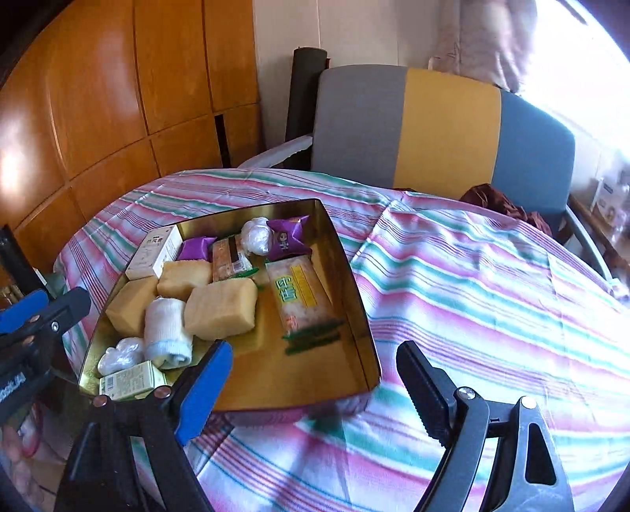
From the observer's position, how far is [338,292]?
0.272 meters

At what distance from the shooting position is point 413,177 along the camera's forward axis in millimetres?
833

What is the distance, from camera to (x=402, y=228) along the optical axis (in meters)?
0.377

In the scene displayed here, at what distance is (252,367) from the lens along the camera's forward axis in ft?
0.702

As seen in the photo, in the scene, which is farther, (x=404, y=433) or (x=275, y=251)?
(x=275, y=251)

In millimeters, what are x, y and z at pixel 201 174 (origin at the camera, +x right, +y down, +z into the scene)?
(-340, -305, 633)

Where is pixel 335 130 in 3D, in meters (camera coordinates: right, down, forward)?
(0.091, -0.612, 0.891)

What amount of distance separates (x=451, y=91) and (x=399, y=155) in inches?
14.08

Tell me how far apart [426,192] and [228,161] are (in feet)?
3.294

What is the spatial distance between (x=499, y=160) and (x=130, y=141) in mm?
1414

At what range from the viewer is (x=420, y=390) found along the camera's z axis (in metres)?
0.080

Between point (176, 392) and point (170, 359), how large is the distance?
0.509 ft

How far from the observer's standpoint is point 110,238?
0.408 metres

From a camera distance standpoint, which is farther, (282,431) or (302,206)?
(302,206)

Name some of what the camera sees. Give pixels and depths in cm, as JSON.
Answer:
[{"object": "yellow-labelled snack pack", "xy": [301, 297], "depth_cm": 23.3}]

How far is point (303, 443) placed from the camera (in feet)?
0.536

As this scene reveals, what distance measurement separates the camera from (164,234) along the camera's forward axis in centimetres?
30.2

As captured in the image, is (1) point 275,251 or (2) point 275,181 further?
(2) point 275,181
